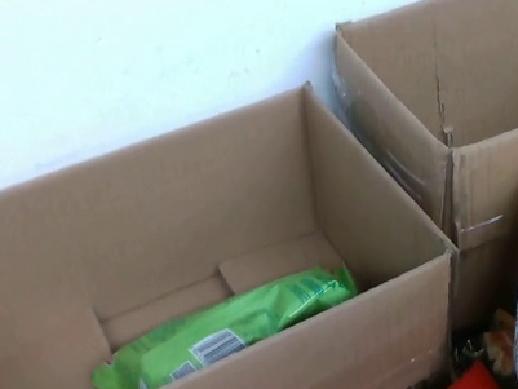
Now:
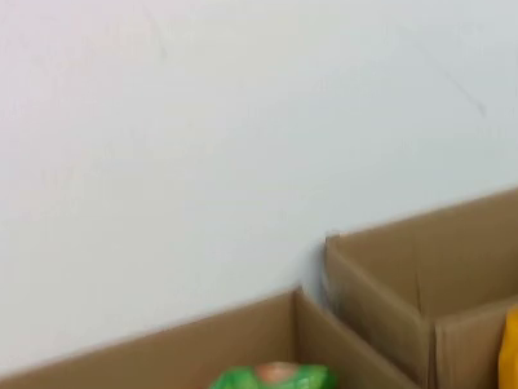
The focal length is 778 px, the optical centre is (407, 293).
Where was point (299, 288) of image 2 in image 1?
[307, 87]
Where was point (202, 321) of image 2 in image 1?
[205, 128]
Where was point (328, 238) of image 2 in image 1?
[339, 26]
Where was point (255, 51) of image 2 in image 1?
out of view
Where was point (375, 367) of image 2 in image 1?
[389, 192]
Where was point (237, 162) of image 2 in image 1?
out of view
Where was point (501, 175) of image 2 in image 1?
out of view
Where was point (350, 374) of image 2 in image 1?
[363, 192]
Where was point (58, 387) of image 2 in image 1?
[62, 201]
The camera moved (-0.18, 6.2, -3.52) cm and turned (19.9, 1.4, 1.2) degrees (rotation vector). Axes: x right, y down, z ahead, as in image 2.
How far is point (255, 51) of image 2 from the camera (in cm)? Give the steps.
Match in image 1: out of view, so can't triangulate
Depth by eye ≈ 57.5 cm
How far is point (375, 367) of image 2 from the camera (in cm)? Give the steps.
Match in image 1: (389, 192)
Lens distortion: small
Corrected for the turn = (389, 192) rotated by (-19.9, -1.4, -1.2) degrees = (370, 466)
Parallax in y = 466 - 367 = 99 px
Pixels from centre = 466 - 293 = 173 px
Depth = (focal length * move down - pixels from centre * move ahead) / parallax = (778 * 6.2 - 173 * (-3.52)) / 99 = (4823.6 - (-608.96)) / 99 = 5432.56 / 99 = 54.9 cm
